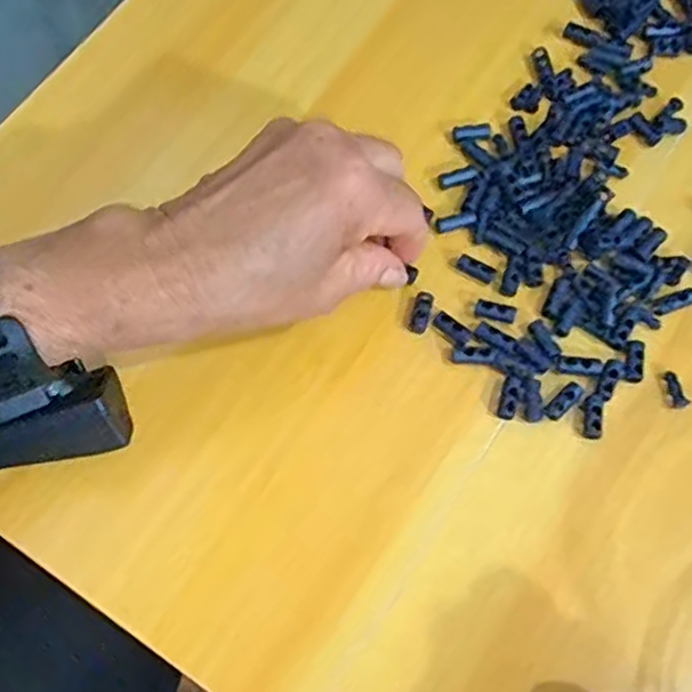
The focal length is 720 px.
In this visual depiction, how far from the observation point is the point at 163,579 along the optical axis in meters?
0.286

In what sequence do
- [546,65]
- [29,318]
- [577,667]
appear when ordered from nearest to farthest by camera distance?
[29,318] → [577,667] → [546,65]

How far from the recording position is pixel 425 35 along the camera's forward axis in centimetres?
40.5

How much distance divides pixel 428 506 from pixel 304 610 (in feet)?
0.218

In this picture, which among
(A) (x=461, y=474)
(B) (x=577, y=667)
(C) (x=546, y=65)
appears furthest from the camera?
(C) (x=546, y=65)

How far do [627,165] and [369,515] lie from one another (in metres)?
0.215

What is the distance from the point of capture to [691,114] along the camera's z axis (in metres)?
0.377

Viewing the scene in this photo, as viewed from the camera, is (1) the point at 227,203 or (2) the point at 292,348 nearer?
(1) the point at 227,203

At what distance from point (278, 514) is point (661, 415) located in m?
0.171

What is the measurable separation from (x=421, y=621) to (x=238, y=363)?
13.5cm

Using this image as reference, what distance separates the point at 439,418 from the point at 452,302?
0.055 m

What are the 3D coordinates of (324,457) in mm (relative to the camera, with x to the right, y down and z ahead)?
(-9, 48, 307)

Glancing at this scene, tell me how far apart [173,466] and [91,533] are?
0.142 ft

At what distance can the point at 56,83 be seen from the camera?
1.278 feet

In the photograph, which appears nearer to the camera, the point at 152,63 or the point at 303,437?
the point at 303,437

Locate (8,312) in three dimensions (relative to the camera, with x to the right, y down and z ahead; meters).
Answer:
(-0.112, -0.011, 0.237)

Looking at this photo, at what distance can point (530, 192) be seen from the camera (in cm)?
35.3

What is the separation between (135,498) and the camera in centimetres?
29.9

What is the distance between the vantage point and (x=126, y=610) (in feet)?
0.918

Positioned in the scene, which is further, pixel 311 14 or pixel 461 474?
pixel 311 14

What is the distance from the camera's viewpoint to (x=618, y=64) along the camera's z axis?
0.388m

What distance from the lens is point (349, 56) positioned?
0.402 metres

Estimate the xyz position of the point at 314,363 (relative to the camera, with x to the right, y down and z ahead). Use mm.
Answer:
(-14, 8, 324)
